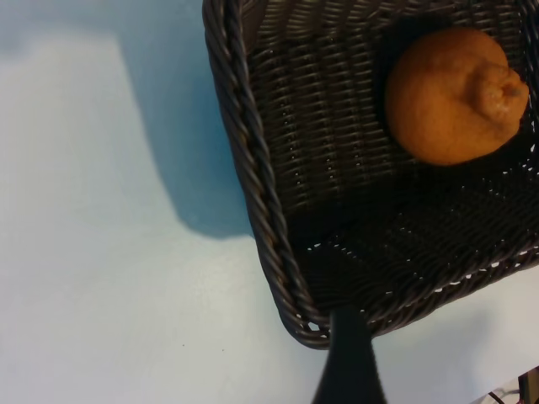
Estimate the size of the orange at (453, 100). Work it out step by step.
Physical size ≈ 9.1 cm
Edge pixels: (414, 42), (488, 153)
Size in the image = √((488 − 414)² + (153 − 42)²) = 133 px
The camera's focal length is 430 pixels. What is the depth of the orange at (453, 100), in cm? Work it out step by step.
Depth = focal length × physical size ÷ size in the image = 430 × 9.1 ÷ 133 = 29.4 cm
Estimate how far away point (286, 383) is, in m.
0.364
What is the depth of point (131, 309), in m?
0.303
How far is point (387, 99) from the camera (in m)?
0.311
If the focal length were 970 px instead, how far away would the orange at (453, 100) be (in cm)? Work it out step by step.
Depth = focal length × physical size ÷ size in the image = 970 × 9.1 ÷ 133 = 66.4 cm
